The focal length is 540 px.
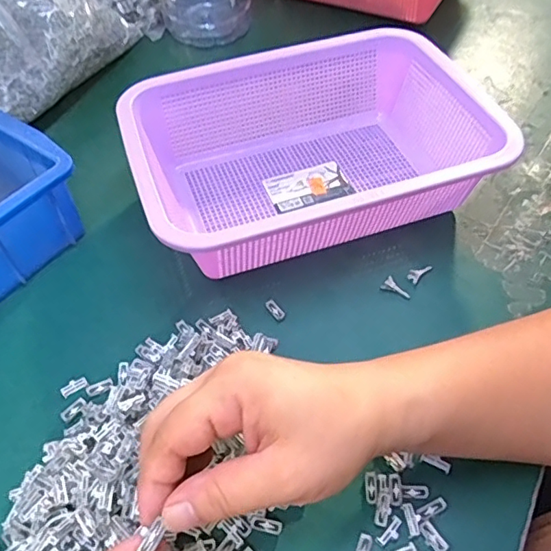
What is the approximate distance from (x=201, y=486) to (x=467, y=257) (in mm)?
275

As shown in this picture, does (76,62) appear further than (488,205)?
Yes

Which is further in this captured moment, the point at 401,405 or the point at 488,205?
the point at 488,205

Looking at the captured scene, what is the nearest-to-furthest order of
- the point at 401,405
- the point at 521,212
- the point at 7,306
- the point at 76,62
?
the point at 401,405 → the point at 7,306 → the point at 521,212 → the point at 76,62

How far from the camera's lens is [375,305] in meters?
0.38

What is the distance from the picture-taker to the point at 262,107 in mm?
479

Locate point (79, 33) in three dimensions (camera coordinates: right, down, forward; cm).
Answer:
(-18.4, -22.7, 50.6)

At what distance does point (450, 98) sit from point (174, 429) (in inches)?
13.42

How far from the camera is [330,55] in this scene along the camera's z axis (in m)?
0.48

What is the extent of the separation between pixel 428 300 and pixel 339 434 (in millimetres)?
189

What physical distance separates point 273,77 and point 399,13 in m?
0.22

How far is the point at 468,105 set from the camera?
411 millimetres

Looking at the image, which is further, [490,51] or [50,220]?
[490,51]

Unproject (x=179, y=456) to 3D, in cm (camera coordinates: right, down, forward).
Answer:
(-3.9, 7.5, 22.2)

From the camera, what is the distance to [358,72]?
0.48m

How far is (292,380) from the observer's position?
0.735ft

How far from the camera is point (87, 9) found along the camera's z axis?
1.707 feet

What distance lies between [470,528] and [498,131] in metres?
0.26

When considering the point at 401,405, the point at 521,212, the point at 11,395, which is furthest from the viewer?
the point at 521,212

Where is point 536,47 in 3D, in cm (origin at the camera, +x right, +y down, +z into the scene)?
(28.1, -24.5, 57.8)

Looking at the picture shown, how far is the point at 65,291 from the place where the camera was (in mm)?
392

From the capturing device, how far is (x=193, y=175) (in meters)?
0.47

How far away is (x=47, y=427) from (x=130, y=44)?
1.407 ft
